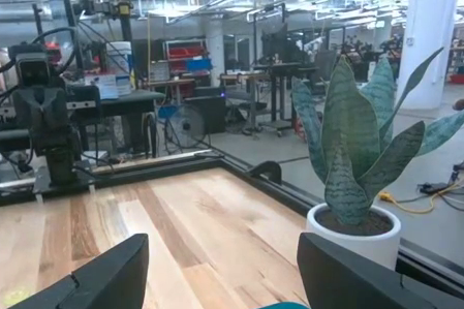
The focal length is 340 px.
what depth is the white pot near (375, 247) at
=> Looking through the camera, the white pot is about 13.0 in away.
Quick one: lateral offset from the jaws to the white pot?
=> The lateral shift required before the jaws line up with the white pot is 6.7 in right.
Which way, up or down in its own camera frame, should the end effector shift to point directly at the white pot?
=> Aiming the end effector at the white pot requires, in the camera image, a move down.
